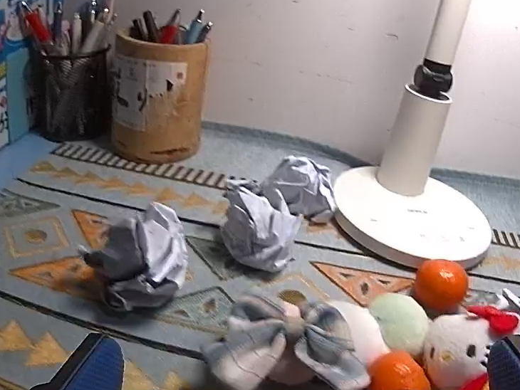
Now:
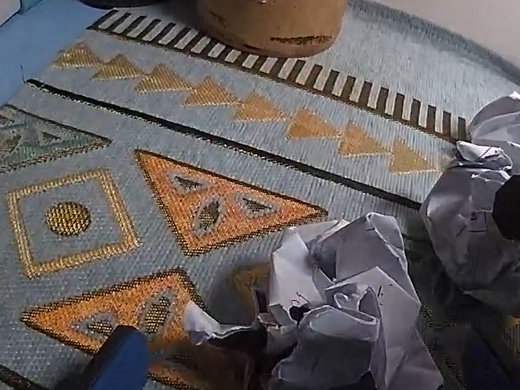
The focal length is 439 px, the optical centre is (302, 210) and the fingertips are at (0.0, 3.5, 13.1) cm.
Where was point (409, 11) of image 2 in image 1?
[250, 126]
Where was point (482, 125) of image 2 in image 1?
[267, 180]
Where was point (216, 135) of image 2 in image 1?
[115, 202]
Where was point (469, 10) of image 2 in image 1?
[291, 116]
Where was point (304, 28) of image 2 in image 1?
[170, 144]
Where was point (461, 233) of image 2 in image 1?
[227, 227]
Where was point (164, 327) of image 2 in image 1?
[75, 274]
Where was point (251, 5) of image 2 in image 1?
[137, 134]
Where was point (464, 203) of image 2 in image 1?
[228, 210]
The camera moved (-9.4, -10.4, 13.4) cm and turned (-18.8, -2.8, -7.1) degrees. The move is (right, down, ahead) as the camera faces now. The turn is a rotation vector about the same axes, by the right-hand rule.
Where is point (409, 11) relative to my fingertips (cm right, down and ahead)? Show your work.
Match in image 1: (250, 126)
Lens distortion: too large to triangulate
Depth by eye ≈ 29.7 cm
Right of the camera ≈ 8.0 cm
Down from the camera ≈ -14.9 cm
From the fingertips = (right, down, depth) - fingertips = (8.0, -14.9, 29.7) - (0.0, 3.5, 13.1) = (8.0, -18.4, 16.6) cm
Between the fingers? no
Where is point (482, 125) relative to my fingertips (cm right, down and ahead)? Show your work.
Match in image 1: (267, 180)
Lens distortion: too large to triangulate
Depth by eye ≈ 20.9 cm
Right of the camera ≈ 9.3 cm
Down from the camera ≈ -4.4 cm
From the fingertips = (right, down, depth) - fingertips = (9.3, -4.4, 20.9) - (0.0, 3.5, 13.1) = (9.3, -7.9, 7.8) cm
Between the fingers? no
